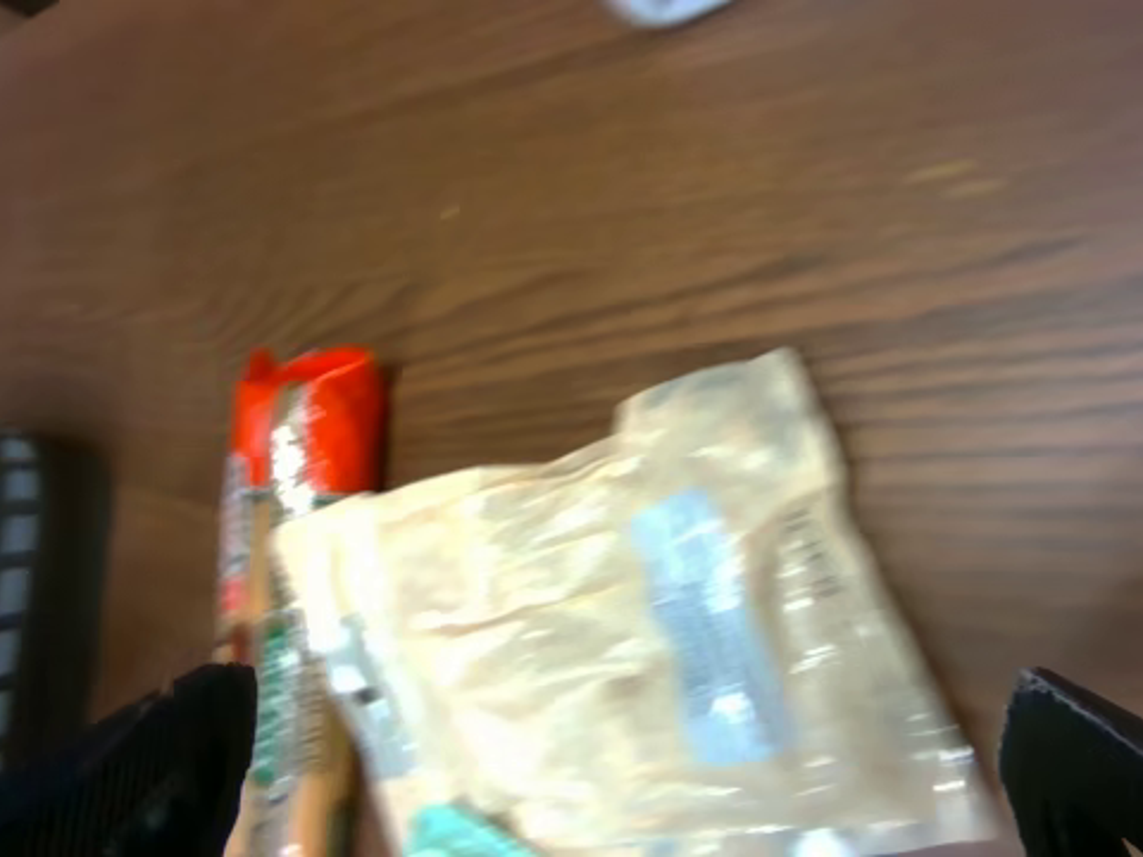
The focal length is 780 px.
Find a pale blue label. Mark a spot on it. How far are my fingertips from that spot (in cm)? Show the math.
Where the fingertips would meet: pixel (622, 709), depth ≈ 9.5 cm
Pale blue label: pixel (729, 682), depth ≈ 22.1 cm
Forward = object depth − fingertip depth = 22.1 − 9.5 = 12.6 cm
Right of the fingertips ≈ 3.0 cm
Down from the fingertips ≈ 3.9 cm
Straight-line distance = √(forward² + right² + down²) = √(12.6² + 3.0² + 3.9²) = 13.5 cm
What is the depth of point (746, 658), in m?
0.219
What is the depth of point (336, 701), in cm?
33.2
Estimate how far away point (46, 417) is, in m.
0.563
